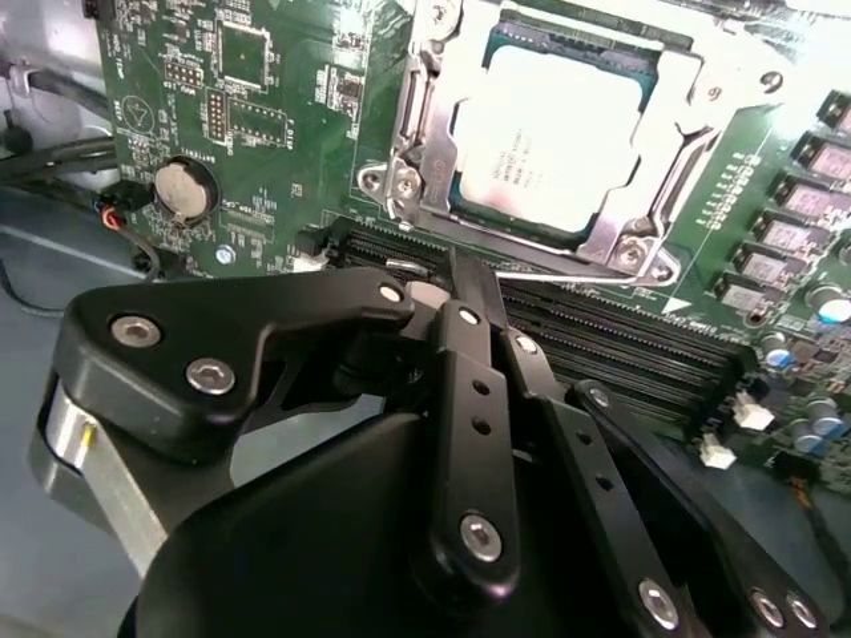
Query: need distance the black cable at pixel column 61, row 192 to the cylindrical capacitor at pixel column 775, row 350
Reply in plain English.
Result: Taking depth into account, the black cable at pixel column 61, row 192 and the cylindrical capacitor at pixel column 775, row 350 are 10.9 in apart.
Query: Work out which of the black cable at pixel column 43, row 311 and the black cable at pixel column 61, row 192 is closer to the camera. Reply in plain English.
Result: Between the black cable at pixel column 43, row 311 and the black cable at pixel column 61, row 192, the lens is nearest to the black cable at pixel column 43, row 311.
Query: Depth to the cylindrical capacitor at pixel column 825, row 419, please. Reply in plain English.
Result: Relative to the camera, the cylindrical capacitor at pixel column 825, row 419 sits at a depth of 6.5 in.
